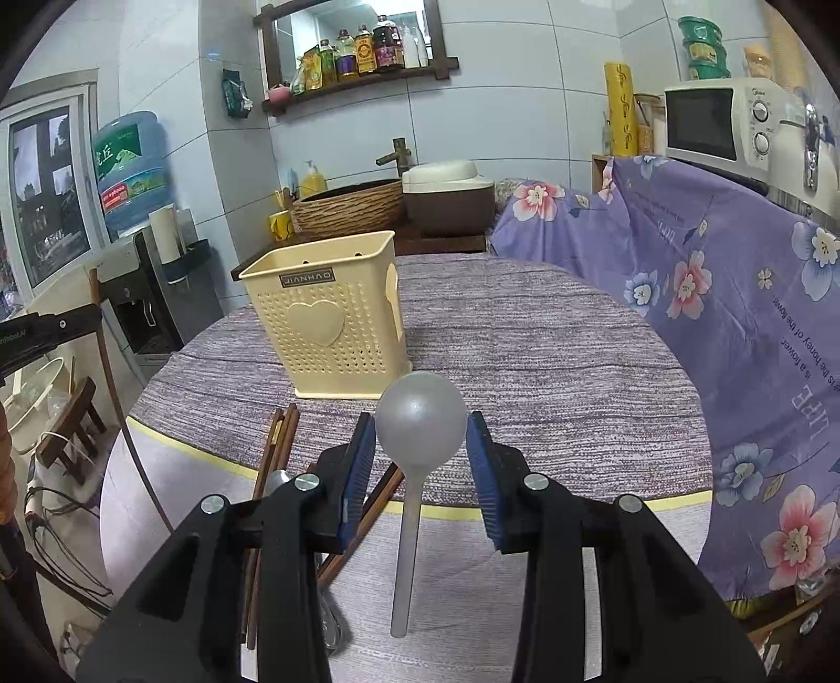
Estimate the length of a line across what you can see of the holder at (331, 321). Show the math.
True span ≈ 16.5 cm
Opposite edges: (315, 242), (335, 398)
Span in pixels = √((335 - 315)² + (398 - 242)²) = 157 px
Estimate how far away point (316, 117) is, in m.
0.997
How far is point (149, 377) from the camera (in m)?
0.893
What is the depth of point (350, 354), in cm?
30.0
